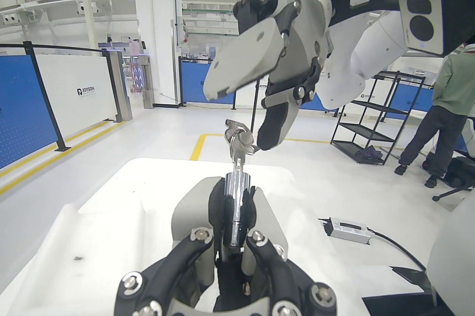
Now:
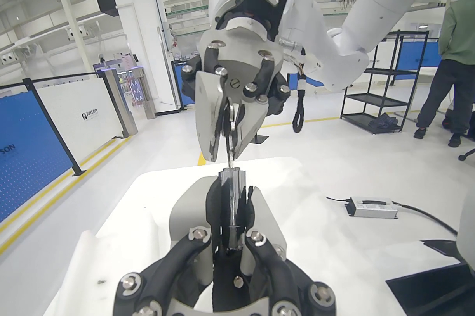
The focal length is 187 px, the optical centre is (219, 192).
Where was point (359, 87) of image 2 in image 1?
[352, 117]
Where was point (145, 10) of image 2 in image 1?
[162, 0]
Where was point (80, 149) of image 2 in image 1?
[69, 125]
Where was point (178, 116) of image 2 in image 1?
[176, 112]
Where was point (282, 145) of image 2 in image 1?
[275, 158]
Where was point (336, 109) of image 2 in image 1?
[328, 134]
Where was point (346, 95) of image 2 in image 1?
[339, 123]
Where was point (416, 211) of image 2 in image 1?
[387, 240]
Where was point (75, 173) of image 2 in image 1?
[58, 148]
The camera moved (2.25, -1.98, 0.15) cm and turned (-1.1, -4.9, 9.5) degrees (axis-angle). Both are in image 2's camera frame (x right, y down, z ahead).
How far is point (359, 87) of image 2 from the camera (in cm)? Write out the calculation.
Match in image 1: (352, 117)
Lens distortion: too large to triangulate
Estimated depth ≈ 411.3 cm
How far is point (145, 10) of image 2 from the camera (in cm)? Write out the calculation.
Match in image 1: (162, 0)
Lens distortion: too large to triangulate
Estimated depth ≈ 344.3 cm
